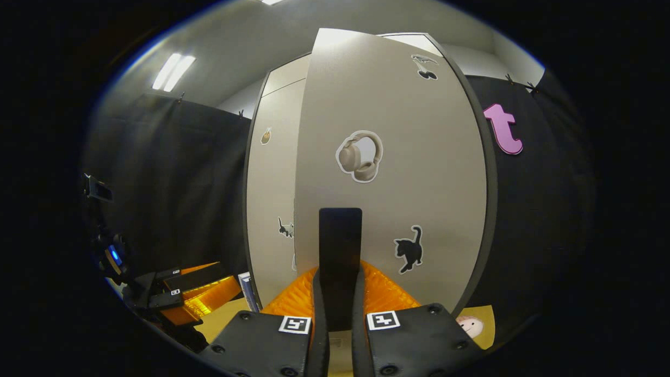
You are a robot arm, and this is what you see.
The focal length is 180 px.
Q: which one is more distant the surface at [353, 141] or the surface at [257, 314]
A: The surface at [353, 141]
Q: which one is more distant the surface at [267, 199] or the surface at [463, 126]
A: The surface at [267, 199]
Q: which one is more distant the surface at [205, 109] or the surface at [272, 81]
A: The surface at [205, 109]
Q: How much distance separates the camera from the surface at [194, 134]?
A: 37.7 inches
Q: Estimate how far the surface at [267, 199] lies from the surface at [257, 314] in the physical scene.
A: 13.1 inches
